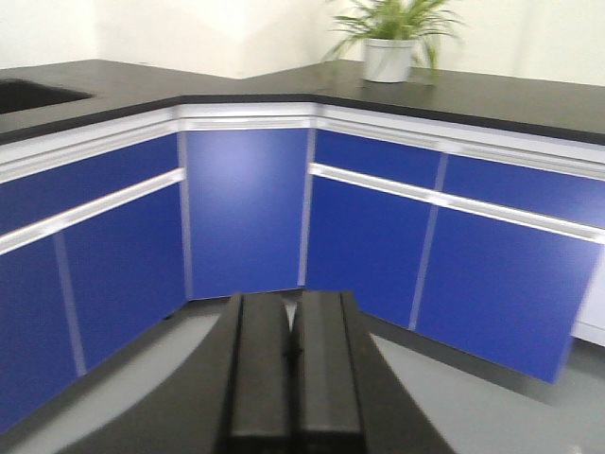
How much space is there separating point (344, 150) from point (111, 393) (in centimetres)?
92.7

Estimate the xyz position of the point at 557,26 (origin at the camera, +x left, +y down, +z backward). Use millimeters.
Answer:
(-886, -602, -1568)

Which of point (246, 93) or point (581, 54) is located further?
point (581, 54)

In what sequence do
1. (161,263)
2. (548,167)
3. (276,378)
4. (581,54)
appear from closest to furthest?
(276,378) < (548,167) < (161,263) < (581,54)

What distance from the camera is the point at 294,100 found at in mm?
1317

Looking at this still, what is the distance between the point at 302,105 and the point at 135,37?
0.704 m

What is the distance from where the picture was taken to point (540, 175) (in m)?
1.098

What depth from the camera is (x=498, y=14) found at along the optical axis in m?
1.645

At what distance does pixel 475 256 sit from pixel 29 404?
1.142m

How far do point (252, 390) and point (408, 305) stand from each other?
1.401 m

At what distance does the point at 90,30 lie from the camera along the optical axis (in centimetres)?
170.8

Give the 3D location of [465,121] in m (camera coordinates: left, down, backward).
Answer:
(-0.415, -0.204, -1.120)

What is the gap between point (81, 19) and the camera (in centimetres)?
166.5

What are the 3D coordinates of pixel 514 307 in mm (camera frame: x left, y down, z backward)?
(-586, 266, -1235)

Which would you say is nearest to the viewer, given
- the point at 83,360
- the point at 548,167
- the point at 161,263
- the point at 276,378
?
the point at 276,378

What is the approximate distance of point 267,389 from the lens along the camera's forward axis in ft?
0.267

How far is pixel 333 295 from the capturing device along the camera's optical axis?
0.110m

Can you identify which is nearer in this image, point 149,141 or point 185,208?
point 149,141

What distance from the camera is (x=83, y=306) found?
1.135 m

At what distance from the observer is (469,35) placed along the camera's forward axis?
5.634 feet

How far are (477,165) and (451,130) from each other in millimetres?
112

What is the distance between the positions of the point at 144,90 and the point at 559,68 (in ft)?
4.473
